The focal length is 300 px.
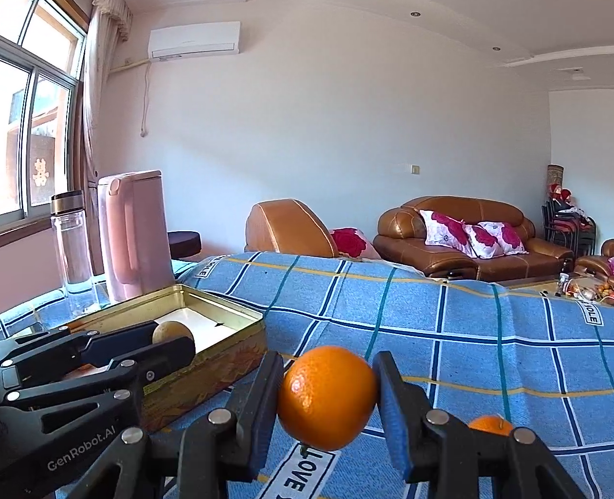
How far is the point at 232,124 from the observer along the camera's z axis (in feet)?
7.667

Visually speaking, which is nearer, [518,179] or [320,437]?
[320,437]

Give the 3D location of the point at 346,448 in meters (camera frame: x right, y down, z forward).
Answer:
(0.028, 0.150, 0.189)

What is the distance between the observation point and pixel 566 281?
123.0 cm

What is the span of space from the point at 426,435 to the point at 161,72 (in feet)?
9.466

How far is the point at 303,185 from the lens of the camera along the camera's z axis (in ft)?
8.501

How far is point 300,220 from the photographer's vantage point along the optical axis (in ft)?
4.760

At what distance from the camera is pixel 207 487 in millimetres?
45

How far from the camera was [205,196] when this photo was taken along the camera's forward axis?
95.60 inches

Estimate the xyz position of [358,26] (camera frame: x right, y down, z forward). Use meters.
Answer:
(0.453, -2.238, 2.321)

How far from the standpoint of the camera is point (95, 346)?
133mm

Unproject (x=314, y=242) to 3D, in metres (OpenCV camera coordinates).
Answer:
(0.034, -0.033, 1.352)

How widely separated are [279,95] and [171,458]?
8.875ft

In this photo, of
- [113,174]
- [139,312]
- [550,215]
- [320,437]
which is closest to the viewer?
[320,437]

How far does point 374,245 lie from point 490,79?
104.91 inches

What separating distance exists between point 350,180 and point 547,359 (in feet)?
8.331

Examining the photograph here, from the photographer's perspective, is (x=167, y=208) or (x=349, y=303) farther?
(x=167, y=208)

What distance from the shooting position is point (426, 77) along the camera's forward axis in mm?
2590

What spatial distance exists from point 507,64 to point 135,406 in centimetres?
449.1

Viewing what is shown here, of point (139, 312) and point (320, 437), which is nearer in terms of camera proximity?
point (320, 437)

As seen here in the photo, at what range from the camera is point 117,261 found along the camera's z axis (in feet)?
1.239

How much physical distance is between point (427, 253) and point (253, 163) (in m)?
1.591

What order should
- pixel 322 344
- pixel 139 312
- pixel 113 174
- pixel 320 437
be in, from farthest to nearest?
pixel 113 174
pixel 139 312
pixel 322 344
pixel 320 437
